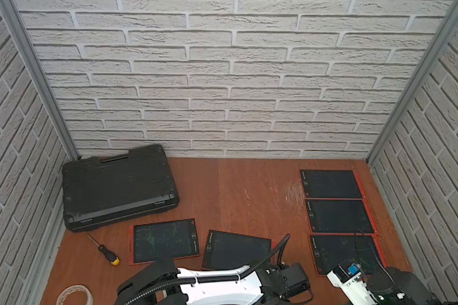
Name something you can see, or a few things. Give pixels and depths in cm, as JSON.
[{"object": "black plastic tool case", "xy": [139, 181], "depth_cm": 107.8}]
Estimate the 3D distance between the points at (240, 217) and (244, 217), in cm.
1.5
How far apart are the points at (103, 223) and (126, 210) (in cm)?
8.5
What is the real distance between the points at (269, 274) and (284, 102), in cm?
66.8
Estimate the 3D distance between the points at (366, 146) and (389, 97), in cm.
22.1
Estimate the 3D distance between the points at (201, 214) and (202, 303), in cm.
57.8
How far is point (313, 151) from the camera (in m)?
1.256
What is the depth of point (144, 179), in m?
1.074
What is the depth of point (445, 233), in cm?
88.0
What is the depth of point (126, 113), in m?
1.115
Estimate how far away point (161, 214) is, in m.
1.063
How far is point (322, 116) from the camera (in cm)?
111.8
